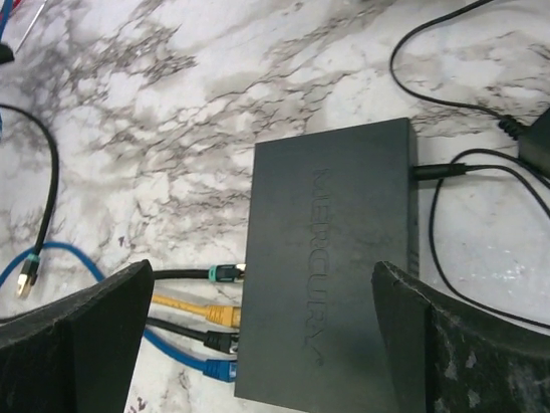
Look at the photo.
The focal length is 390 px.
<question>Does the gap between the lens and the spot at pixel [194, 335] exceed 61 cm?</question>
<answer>no</answer>
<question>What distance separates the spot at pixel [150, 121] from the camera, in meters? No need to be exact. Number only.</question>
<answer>0.37</answer>
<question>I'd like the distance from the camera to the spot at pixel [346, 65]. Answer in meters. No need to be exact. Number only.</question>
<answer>0.27</answer>
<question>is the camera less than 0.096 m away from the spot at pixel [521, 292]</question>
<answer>no</answer>
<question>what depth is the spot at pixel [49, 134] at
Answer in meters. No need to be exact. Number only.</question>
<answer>0.45</answer>
